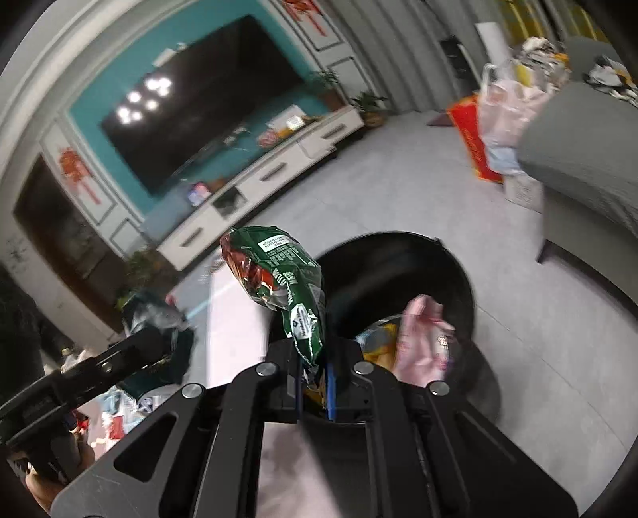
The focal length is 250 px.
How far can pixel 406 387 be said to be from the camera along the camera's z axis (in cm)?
7.0

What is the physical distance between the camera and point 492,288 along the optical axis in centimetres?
55.9

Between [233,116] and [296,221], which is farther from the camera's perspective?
[233,116]

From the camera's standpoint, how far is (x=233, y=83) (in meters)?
1.605

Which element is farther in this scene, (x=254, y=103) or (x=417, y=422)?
(x=254, y=103)

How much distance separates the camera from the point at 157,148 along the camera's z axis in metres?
1.608

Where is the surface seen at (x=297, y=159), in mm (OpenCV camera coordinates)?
(-150, -801, 1863)

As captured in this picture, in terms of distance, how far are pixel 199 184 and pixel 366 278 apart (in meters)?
1.853

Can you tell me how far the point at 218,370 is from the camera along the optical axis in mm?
284

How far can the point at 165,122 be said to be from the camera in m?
1.540

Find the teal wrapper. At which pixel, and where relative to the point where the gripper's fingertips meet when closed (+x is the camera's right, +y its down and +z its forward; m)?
(156, 315), offset (-0.091, -0.004, -0.015)

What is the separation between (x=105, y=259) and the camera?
2656 mm

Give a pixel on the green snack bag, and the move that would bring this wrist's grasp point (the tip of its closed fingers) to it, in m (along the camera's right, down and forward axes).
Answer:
(287, 287), offset (-0.013, -0.024, -0.023)

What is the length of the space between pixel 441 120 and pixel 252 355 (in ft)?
6.562

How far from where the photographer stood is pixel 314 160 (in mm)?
1915

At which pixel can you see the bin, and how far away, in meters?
[439,271], 0.240 meters

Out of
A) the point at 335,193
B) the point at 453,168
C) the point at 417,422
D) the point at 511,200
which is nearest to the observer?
the point at 417,422

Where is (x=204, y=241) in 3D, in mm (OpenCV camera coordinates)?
(-908, -138, 1859)

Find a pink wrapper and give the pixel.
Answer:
(425,339)

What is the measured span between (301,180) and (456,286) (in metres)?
1.932

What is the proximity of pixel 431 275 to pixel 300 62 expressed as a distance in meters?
2.360
